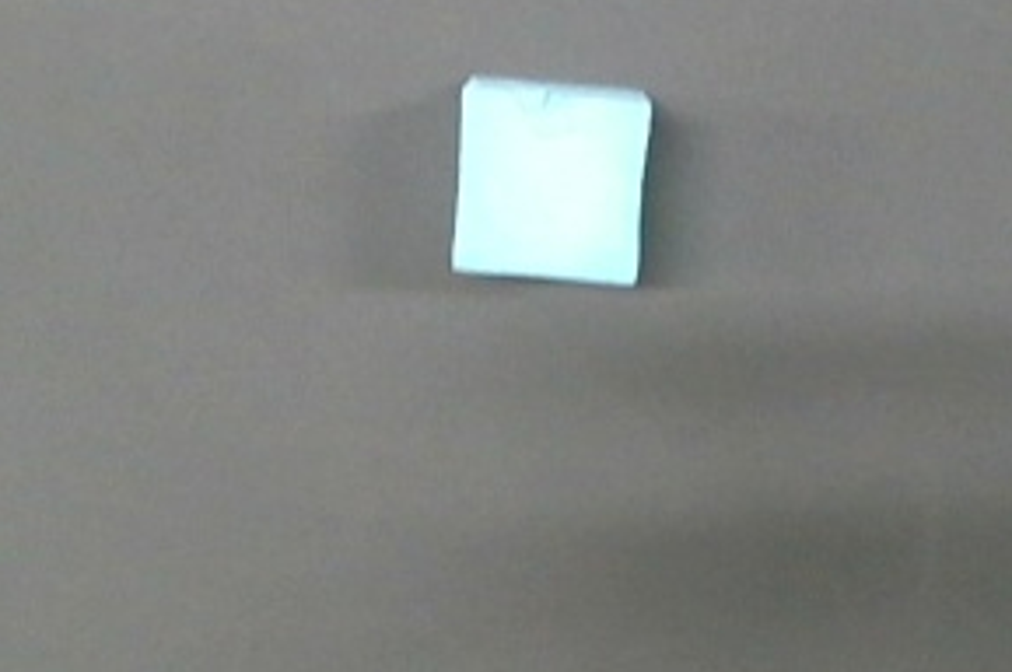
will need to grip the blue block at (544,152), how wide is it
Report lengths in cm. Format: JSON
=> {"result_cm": 5.8}
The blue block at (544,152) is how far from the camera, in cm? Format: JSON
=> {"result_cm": 43.4}
